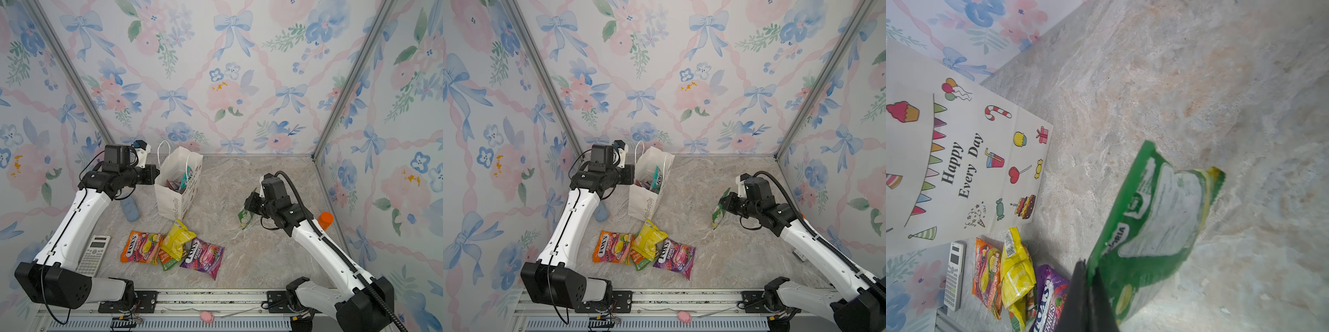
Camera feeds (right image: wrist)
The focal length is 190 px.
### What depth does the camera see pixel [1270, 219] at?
That's 22.1 centimeters.

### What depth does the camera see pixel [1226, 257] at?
That's 23.4 centimeters.

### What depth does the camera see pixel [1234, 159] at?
That's 24.4 centimeters.

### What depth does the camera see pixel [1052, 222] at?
That's 37.2 centimeters.

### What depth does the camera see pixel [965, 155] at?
That's 23.8 centimeters.

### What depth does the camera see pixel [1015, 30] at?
That's 49.0 centimeters.

